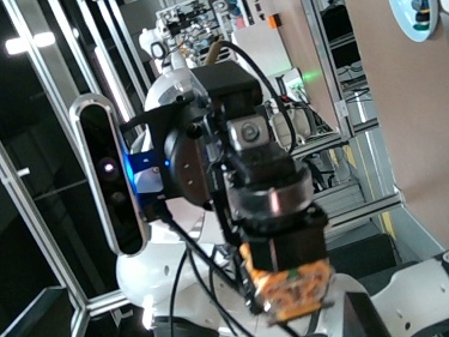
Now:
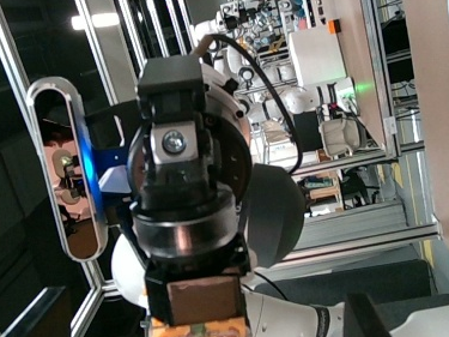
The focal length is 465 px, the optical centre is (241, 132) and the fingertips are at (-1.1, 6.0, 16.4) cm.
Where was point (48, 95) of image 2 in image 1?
[91, 108]
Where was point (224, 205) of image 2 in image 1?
[304, 176]
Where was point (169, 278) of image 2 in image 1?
[270, 235]
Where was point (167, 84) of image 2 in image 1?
[232, 86]
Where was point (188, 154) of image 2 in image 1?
[263, 139]
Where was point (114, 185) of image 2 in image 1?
[145, 186]
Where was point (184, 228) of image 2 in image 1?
[277, 194]
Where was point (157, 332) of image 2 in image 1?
[263, 281]
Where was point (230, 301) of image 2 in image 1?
[317, 247]
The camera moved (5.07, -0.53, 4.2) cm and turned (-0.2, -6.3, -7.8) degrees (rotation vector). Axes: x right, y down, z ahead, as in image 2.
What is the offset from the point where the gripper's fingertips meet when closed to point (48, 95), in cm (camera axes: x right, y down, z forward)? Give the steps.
In image 1: (91, 108)
Lens distortion: small
With the camera's turn undone = (91, 108) rotated by (0.2, 6.3, 7.8) degrees = (150, 91)
Parallax in x = 150 - 48 = 102 px
Pixels from centre = 150 - 241 = -91 px
Depth = (focal length * move right - pixels from centre * move ahead) / parallax = (465 * 5.07 - (-91) * 4.2) / 102 = (2357.55 - (-382.2)) / 102 = 2739.75 / 102 = 26.9 cm
Right of the camera = (x - centre x) * depth / focal length = (48 - 241) * 26.9 / 465 = -11.2 cm
Down from the camera = (y - centre y) * depth / focal length = (95 - 132) * 26.9 / 465 = -2.1 cm
Offset = (right, down, depth) - fingertips = (-11.2, -2.1, 26.9) - (-1.1, 6.0, 16.4) = (-10.1, -8.1, 10.5) cm
Between the fingers? no
